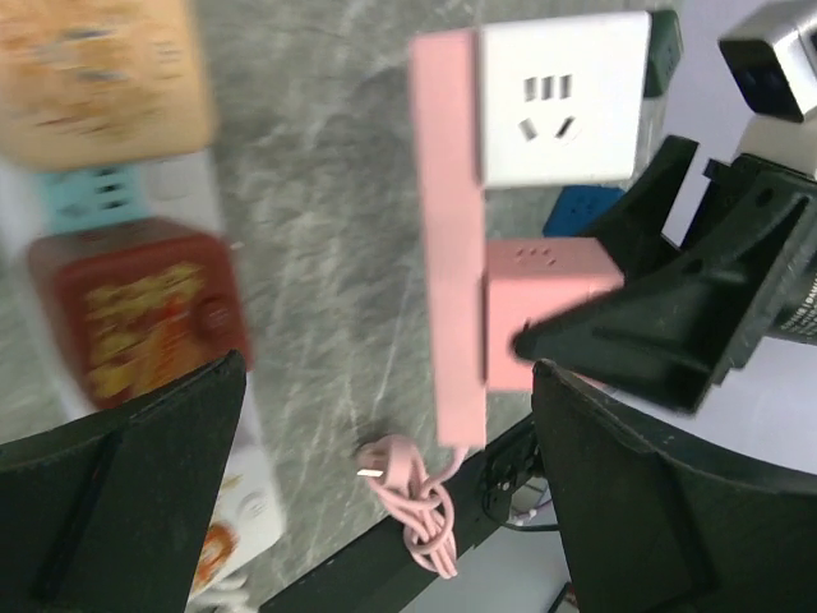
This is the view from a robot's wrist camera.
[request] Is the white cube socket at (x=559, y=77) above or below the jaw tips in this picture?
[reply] Above.
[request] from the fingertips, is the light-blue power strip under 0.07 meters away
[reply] No.
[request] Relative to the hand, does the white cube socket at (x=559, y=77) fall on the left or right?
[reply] Right.
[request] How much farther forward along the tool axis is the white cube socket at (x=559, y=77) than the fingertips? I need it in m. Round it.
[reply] Around 0.10 meters.
